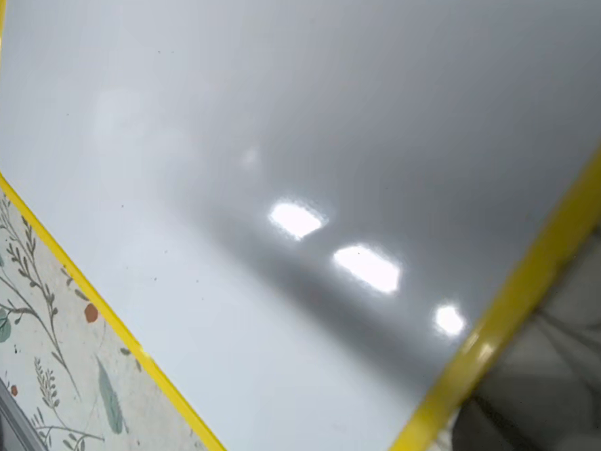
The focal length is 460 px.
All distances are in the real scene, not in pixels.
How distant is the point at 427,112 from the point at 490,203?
0.068ft

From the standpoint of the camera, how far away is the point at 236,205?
5.11 inches

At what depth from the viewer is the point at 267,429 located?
14.2 centimetres

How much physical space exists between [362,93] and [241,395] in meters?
0.09

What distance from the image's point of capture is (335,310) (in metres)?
0.12

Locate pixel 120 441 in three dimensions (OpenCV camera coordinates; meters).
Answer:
(-0.075, 0.082, 0.189)

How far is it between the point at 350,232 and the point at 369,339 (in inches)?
0.96

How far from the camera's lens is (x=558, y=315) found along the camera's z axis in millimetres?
96

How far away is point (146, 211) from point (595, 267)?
0.396 feet

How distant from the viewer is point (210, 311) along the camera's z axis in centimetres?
14.4

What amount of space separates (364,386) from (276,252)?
0.123 feet

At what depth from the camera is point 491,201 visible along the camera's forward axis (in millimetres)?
96

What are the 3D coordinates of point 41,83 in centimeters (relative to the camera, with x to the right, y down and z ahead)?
(-10.7, -5.5, 17.0)

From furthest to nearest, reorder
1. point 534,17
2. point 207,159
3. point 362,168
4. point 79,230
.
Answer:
point 79,230 → point 207,159 → point 362,168 → point 534,17

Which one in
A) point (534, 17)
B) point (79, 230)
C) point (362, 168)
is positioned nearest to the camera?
point (534, 17)

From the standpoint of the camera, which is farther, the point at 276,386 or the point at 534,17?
the point at 276,386

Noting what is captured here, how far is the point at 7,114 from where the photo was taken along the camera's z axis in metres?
0.19

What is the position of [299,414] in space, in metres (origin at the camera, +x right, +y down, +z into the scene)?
(-0.002, 0.048, 0.135)

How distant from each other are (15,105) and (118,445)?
0.471 ft

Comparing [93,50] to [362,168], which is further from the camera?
[93,50]

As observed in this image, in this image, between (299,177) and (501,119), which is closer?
(501,119)

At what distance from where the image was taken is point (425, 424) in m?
0.12

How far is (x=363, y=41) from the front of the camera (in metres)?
0.10
